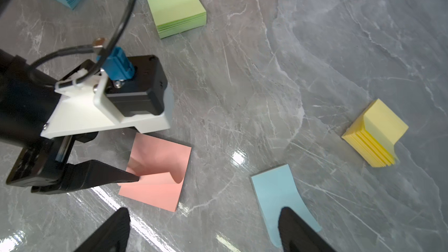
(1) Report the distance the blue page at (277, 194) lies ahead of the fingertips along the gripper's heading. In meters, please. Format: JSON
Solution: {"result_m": 0.098}
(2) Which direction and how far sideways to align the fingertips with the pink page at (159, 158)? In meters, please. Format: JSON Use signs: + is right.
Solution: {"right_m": -0.061}
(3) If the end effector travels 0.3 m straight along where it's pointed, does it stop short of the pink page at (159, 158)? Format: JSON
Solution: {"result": false}
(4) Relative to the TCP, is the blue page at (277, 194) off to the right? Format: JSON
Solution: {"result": true}
